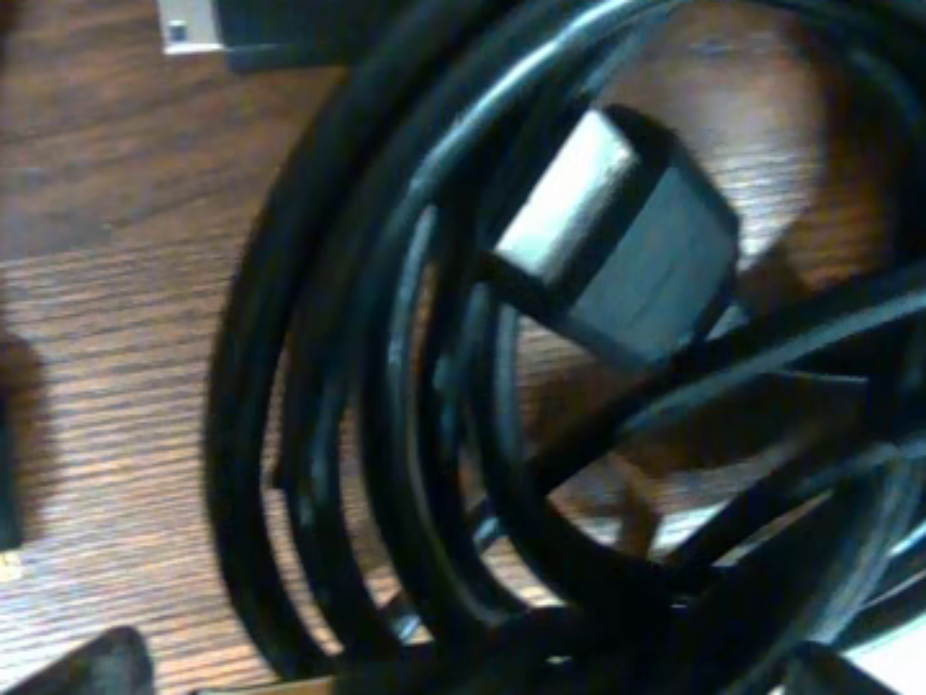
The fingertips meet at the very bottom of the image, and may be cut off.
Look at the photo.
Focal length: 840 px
The plug seen at (616, 253) is positioned to the gripper's right.
